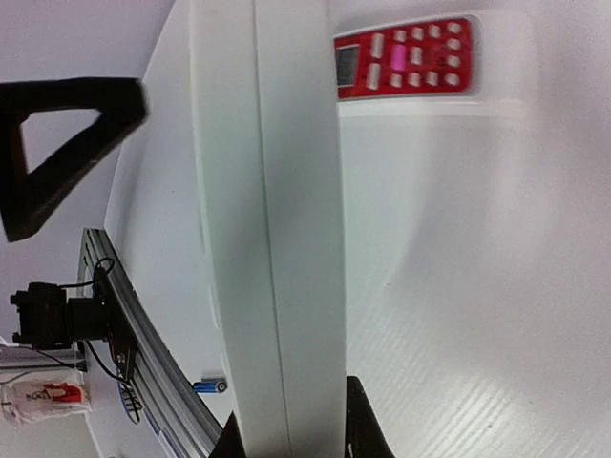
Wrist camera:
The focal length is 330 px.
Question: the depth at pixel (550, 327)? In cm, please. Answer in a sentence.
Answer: The distance between the camera and pixel (550, 327) comes out to 10.5 centimetres.

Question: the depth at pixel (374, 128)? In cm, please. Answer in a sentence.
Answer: The distance between the camera and pixel (374, 128) comes out to 17.2 centimetres.

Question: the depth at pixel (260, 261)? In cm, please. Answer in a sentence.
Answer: The distance between the camera and pixel (260, 261) comes out to 4.4 centimetres.

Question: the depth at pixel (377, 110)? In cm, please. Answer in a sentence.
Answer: The distance between the camera and pixel (377, 110) comes out to 16.0 centimetres.

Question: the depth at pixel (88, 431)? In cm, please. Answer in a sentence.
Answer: The distance between the camera and pixel (88, 431) comes out to 63.1 centimetres.

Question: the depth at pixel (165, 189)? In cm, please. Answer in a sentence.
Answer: The distance between the camera and pixel (165, 189) comes out to 34.4 centimetres.

